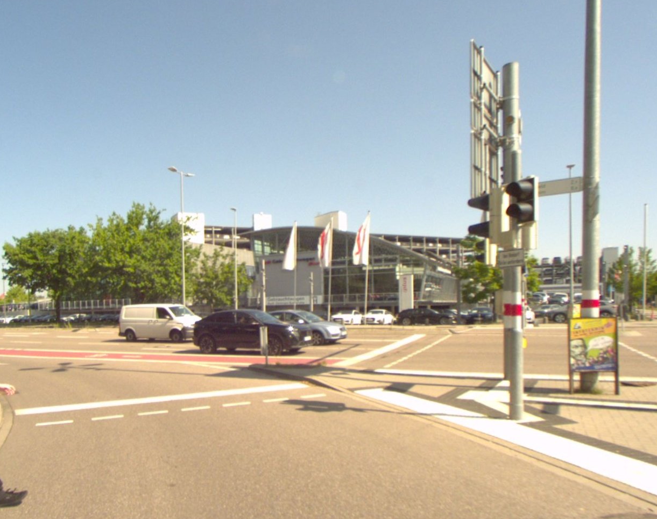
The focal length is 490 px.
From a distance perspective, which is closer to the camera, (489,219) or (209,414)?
(489,219)

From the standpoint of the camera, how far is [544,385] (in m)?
10.8

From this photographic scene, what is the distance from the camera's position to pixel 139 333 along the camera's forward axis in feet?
76.3

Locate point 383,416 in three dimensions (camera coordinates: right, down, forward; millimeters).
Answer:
(828, 2532, 7964)

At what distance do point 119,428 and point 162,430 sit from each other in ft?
2.43

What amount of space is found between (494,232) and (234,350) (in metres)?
11.7

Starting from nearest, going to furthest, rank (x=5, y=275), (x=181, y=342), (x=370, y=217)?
(x=181, y=342)
(x=370, y=217)
(x=5, y=275)

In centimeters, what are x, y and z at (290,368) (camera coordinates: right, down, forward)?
(-111, 296, 1320)

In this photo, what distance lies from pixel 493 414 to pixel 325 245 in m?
33.4

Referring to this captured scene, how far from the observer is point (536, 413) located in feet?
26.3

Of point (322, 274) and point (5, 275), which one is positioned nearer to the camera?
point (5, 275)

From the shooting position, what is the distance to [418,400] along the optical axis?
29.7 feet

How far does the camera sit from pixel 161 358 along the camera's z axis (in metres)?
17.1

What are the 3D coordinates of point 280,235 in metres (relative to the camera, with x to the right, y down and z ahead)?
(-7.02, -3.16, 66.29)

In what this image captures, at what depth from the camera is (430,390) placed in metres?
10.2

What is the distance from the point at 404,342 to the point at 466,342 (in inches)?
94.4

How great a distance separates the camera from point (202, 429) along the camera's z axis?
684cm

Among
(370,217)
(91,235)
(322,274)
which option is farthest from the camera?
(322,274)

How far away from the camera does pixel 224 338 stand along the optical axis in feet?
55.8

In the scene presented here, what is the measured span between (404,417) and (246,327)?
9.92m

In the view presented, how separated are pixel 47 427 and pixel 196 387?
413 centimetres

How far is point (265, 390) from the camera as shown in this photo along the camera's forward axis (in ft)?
34.3

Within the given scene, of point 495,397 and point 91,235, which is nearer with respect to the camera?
point 495,397
